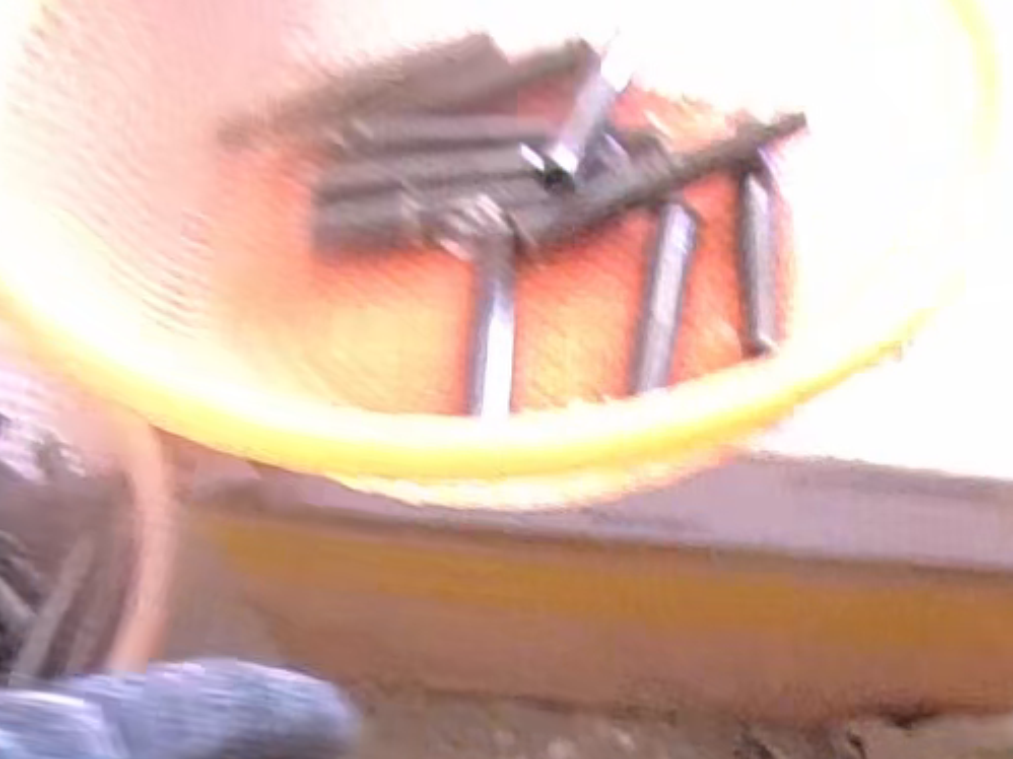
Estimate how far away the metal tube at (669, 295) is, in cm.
50.2
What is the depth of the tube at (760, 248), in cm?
52.4
